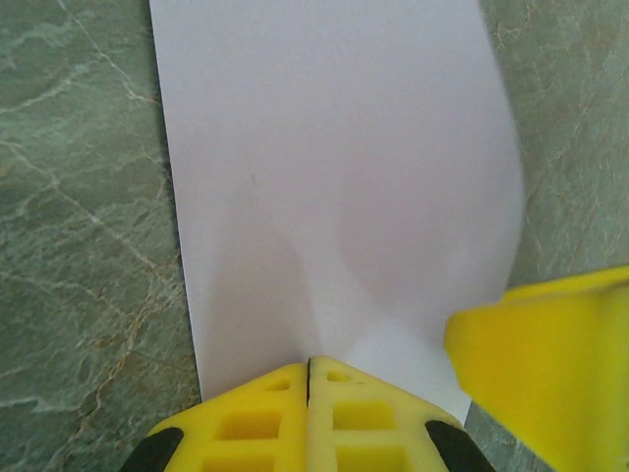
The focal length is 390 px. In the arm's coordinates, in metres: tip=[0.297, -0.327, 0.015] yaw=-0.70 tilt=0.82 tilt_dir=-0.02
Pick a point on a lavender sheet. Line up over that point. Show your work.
Lavender sheet: pixel (334, 177)
Where the gripper would land: (308, 377)
Offset right in the image ≈ 0.009 m
Offset up in the image ≈ 0.050 m
Image right, in the arm's axes = (cos(yaw), sin(yaw)) = (cos(-0.70), sin(-0.70)) = (0.765, -0.644)
Image up, in the arm's axes = (-sin(yaw), cos(yaw)) = (0.644, 0.765)
Move = offset right × image right + offset up × image up = 0.009 × (0.765, -0.644) + 0.050 × (0.644, 0.765) = (0.039, 0.032) m
Target = tip + move = (0.297, -0.327) + (0.039, 0.032) = (0.336, -0.295) m
Distance to move = √(0.039² + 0.032²) = 0.050 m
Lined up to begin with (within 0.02 m)? 0.050 ≥ 0.02, so no
